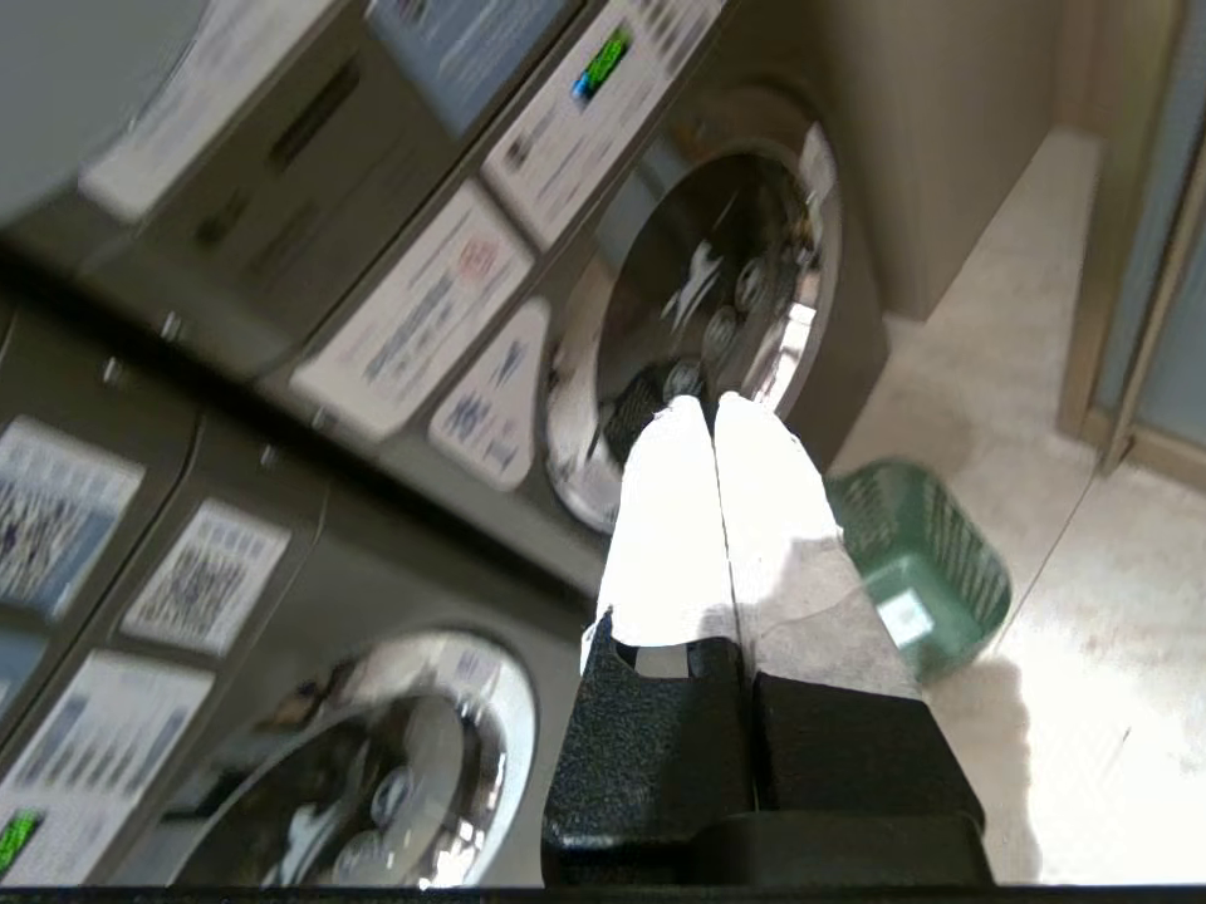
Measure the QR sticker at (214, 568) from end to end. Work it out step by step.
Real span: about 10.5 cm
Opposite edges: (170, 643), (246, 515)
Span in the image = sqrt((246 - 170)^2 + (643 - 515)^2) = 149 px
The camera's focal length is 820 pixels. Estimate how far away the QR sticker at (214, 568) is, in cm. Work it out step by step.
Depth = focal length * real span / span in the image = 820 * 10.5 / 149 = 57.8 cm
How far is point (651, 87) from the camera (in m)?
0.722
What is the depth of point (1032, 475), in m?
1.337
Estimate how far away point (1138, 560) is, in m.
1.244
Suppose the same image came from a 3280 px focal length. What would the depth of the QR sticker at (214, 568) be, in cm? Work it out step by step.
Depth = focal length * real span / span in the image = 3280 * 10.5 / 149 = 231.1 cm
